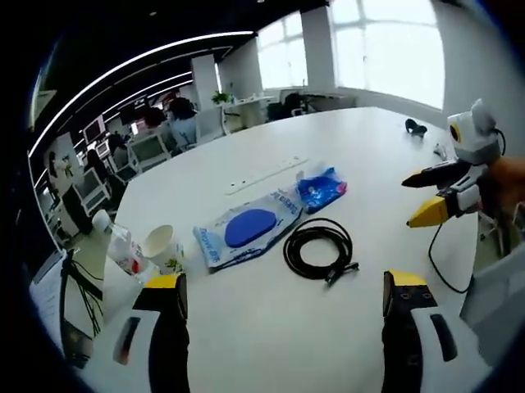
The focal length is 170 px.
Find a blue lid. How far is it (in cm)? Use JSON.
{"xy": [247, 227], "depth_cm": 33.4}
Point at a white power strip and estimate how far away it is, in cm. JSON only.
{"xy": [239, 184], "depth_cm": 48.7}
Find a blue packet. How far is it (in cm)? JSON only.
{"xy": [317, 191], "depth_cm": 39.5}
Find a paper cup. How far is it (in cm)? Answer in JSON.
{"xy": [161, 249], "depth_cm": 21.7}
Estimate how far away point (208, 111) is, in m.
1.636
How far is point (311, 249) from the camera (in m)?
0.292
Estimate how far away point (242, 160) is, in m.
0.618
